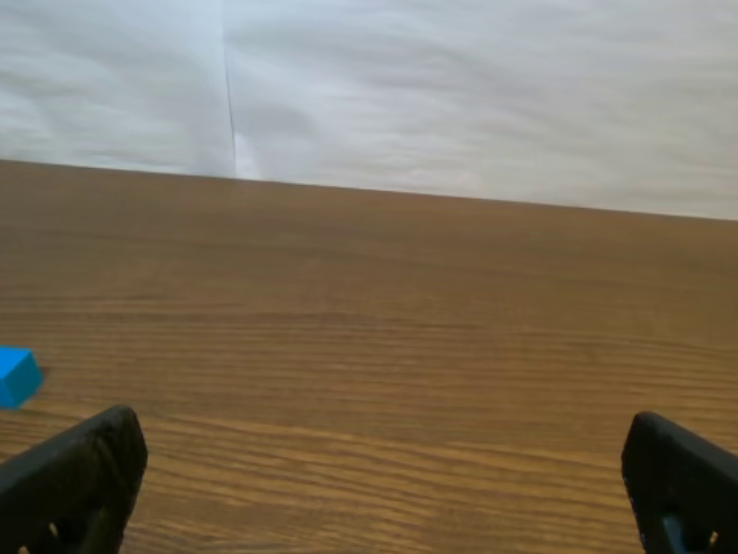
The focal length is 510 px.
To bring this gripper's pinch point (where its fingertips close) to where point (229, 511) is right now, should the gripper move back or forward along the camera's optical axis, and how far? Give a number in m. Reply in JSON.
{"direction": "forward", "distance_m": 0.164}

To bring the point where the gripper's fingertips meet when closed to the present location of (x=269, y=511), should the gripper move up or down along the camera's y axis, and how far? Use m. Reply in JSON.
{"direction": "down", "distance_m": 0.092}

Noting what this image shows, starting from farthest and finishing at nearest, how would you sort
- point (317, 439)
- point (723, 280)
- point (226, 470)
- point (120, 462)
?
point (723, 280), point (317, 439), point (226, 470), point (120, 462)

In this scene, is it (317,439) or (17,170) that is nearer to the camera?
(317,439)

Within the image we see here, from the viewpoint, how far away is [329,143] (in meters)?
0.617

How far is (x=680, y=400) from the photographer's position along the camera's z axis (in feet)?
1.125

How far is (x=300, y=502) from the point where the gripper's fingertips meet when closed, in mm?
195

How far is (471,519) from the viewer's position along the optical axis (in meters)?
0.263

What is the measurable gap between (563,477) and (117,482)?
26.4cm

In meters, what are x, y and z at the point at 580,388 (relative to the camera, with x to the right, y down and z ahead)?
(0.150, 0.079, 0.352)

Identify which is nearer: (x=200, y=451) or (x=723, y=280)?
(x=200, y=451)

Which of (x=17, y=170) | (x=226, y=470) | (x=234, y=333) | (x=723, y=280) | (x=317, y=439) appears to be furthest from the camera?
(x=17, y=170)

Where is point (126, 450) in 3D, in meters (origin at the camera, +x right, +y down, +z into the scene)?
(-0.045, 0.032, 0.094)

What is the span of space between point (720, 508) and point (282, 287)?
1.310 ft

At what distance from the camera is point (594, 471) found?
291 millimetres

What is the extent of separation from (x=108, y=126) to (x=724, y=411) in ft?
2.307

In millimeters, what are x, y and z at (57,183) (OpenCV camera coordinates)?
(-375, -112, 613)

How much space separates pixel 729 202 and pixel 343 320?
50.7 cm

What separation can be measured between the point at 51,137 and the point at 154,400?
19.57 inches

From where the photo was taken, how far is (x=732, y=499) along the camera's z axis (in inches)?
2.66

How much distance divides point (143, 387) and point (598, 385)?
1.035ft

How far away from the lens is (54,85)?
0.618m

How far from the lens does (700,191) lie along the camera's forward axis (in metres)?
0.592

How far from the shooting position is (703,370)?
1.221 feet

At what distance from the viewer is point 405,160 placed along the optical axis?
618 mm

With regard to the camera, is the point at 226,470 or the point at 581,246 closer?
the point at 226,470

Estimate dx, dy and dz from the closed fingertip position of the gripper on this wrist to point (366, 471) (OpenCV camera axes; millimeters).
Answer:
(-4, 80, 188)
